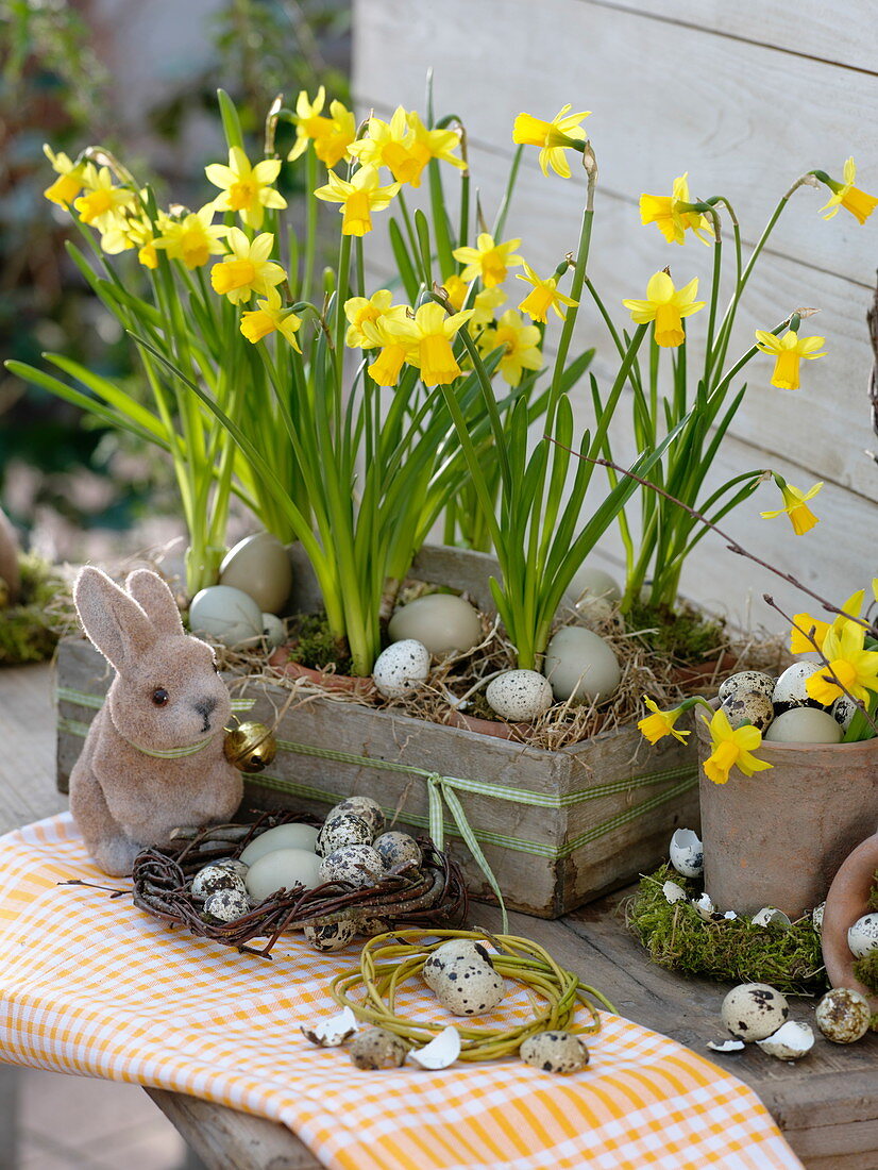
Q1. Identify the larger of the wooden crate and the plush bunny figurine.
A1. Size-wise, of the wooden crate and the plush bunny figurine, the bigger one is the wooden crate.

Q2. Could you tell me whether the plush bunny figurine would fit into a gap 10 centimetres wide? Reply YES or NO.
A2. YES.

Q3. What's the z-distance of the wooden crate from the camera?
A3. The wooden crate sits 119.7 centimetres from the camera.

